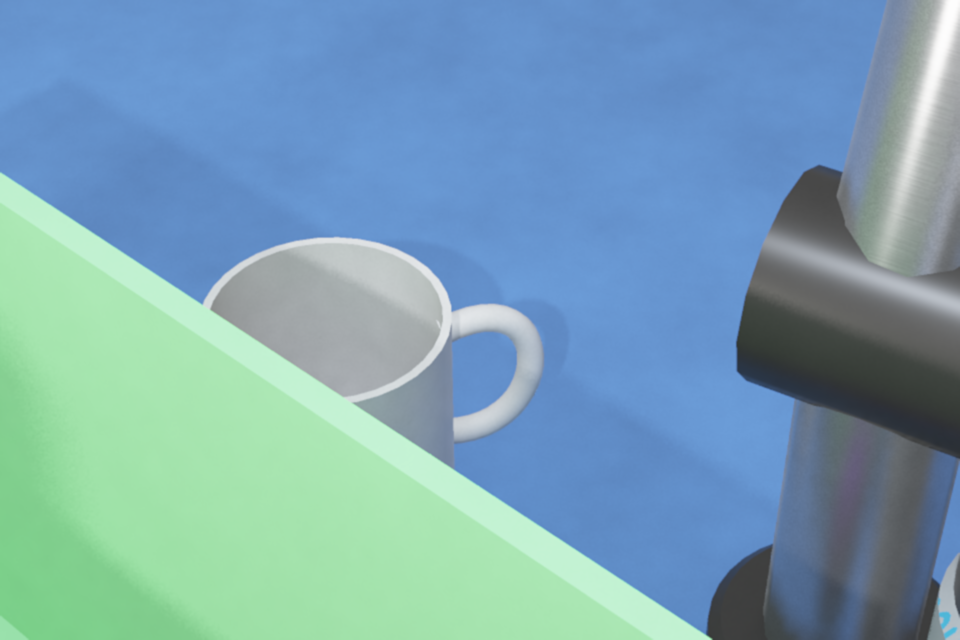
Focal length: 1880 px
[request] how far is it pixel 330,383 to pixel 294,399
Report lengths in cm. A rough figure will do.
[reply] Pixel 330,383 and pixel 294,399 are 29 centimeters apart.
[request] Please report the distance between the lens and pixel 294,399. Report lengths in cm. A rough figure will do.
[reply] From the lens, pixel 294,399 is about 43 centimeters away.
[request] What's the camera depth reading for pixel 483,114 in cm? A rough figure will do.
[reply] Pixel 483,114 has a depth from the camera of 90 centimeters.
[request] Looking at this photo, what's the depth of pixel 581,205 in cm? A rough figure will do.
[reply] Pixel 581,205 appears at a camera distance of 84 centimeters.
[request] Checking: how far is pixel 860,419 from my camera right now in cm? A rough figure will do.
[reply] The distance from the camera to pixel 860,419 comes out to 52 centimeters.
